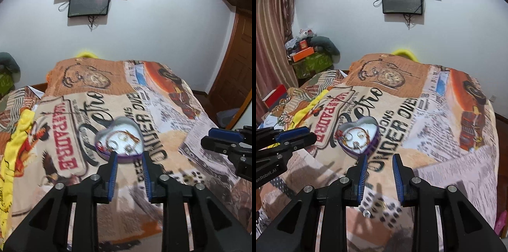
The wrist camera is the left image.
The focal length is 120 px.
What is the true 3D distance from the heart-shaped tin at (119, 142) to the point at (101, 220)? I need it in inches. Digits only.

6.1

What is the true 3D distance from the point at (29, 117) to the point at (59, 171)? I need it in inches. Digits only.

13.4

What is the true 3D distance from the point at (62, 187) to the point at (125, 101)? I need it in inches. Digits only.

13.0

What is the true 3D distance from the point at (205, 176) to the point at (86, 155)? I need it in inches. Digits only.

10.1

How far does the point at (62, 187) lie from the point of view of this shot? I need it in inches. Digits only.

2.6

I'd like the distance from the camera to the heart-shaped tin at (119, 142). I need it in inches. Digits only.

9.5

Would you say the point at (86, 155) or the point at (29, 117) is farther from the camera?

point at (29, 117)

